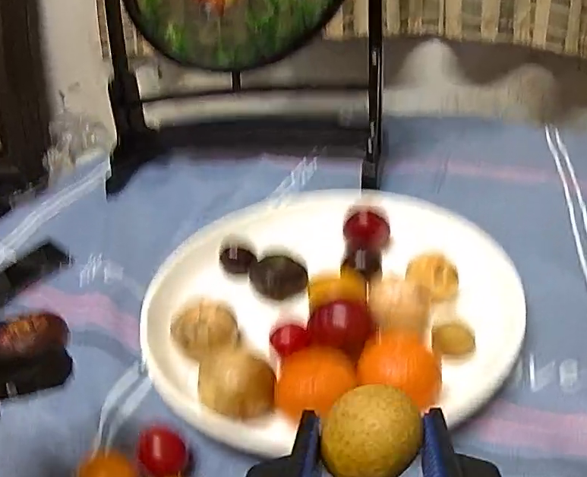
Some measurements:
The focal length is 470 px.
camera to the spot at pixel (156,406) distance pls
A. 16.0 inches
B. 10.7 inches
B.
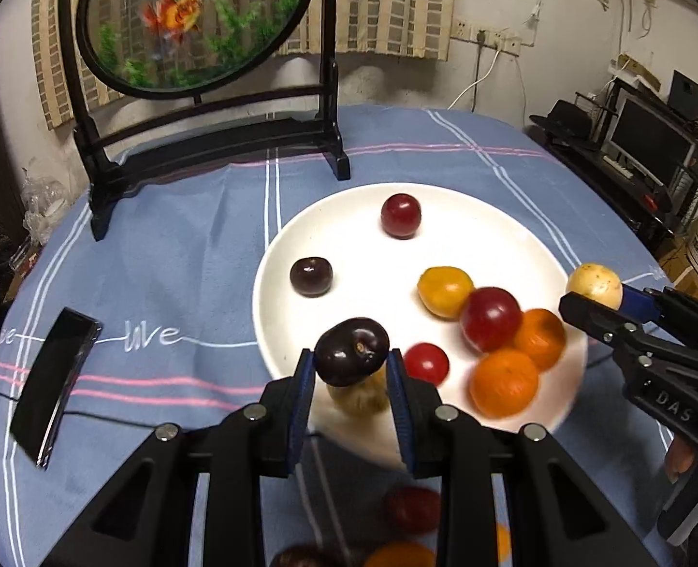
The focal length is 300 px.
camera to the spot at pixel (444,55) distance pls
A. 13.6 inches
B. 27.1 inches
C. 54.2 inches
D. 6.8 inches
B.
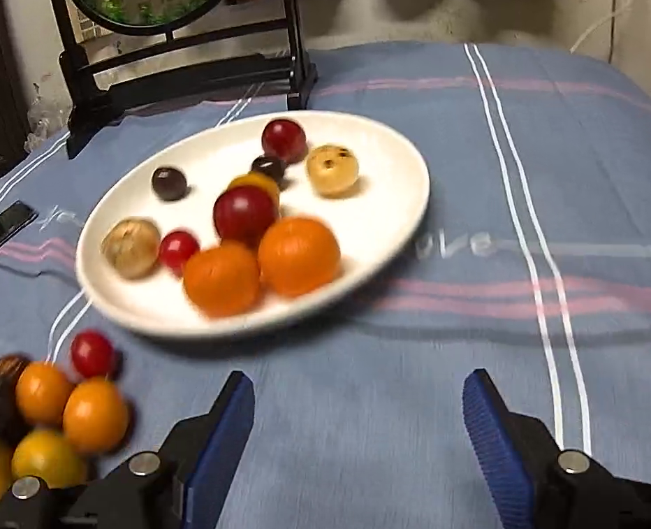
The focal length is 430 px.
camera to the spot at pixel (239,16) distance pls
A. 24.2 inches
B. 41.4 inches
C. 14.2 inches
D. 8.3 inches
B.
